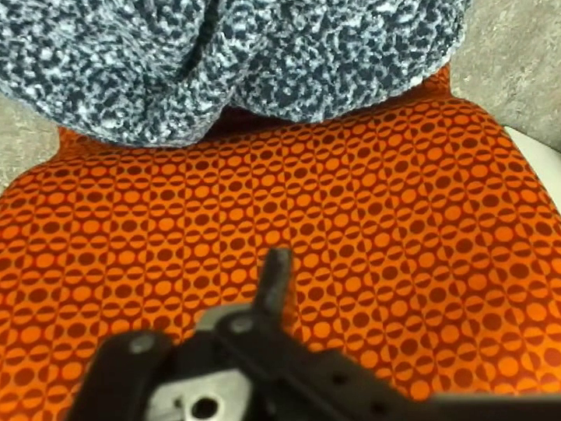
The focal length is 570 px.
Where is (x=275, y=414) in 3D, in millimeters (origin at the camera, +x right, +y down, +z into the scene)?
(-1, 34, 98)

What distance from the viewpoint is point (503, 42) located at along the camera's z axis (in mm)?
1122

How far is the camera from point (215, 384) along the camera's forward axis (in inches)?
4.55

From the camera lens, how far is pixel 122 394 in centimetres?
9.8

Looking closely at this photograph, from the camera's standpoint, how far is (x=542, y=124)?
1.274m

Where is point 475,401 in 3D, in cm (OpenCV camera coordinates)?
(3.2, 3.2, 9.2)

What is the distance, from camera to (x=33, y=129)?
1.341 metres

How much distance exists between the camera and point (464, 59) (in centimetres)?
114.7

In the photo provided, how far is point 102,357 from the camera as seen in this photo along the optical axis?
0.357 feet

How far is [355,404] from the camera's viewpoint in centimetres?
8.6

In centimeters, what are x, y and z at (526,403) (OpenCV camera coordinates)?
(4.2, 3.3, 9.4)

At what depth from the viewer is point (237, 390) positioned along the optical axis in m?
0.117
